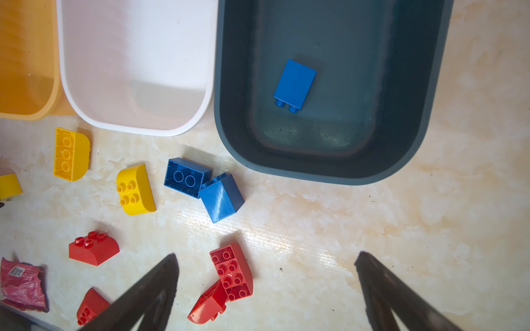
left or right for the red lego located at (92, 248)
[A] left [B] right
A

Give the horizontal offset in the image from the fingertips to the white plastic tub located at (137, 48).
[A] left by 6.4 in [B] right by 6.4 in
A

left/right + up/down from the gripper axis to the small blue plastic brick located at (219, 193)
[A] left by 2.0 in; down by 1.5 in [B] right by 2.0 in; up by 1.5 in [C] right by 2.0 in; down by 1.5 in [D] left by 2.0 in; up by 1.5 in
A

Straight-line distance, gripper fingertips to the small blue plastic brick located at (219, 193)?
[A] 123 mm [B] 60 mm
A

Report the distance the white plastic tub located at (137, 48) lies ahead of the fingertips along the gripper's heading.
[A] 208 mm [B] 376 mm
A

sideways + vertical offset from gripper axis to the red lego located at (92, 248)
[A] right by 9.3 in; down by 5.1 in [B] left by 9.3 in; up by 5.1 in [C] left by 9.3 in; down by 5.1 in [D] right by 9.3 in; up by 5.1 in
C

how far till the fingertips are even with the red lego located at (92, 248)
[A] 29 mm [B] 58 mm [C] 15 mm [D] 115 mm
D

